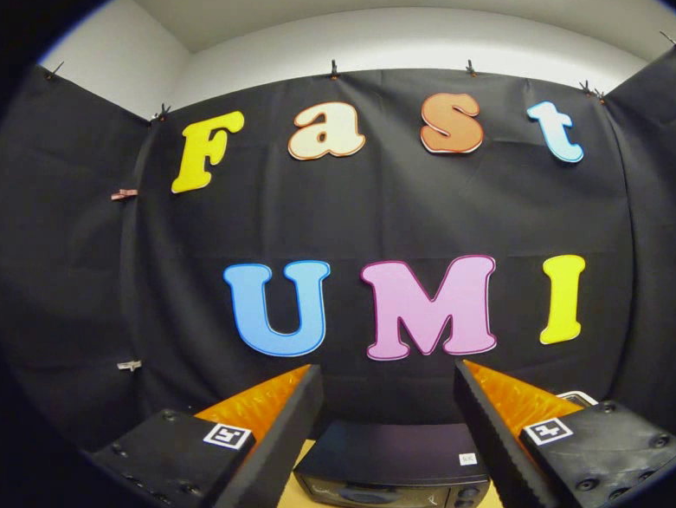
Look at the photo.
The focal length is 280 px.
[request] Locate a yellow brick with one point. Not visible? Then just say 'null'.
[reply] null
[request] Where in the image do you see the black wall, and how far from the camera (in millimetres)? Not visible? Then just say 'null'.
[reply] 392,211, 745 mm
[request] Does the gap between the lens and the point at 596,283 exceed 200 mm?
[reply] yes
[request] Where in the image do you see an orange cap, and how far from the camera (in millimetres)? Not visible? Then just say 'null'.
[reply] null
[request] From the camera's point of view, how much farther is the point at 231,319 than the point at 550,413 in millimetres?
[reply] 749
